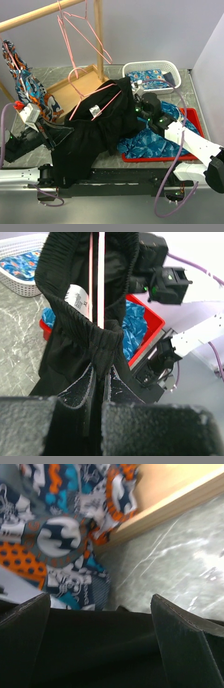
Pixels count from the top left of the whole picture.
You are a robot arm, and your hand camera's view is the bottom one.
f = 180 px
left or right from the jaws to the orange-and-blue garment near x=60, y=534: Left.
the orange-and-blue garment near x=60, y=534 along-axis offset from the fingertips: 23.8 centimetres.
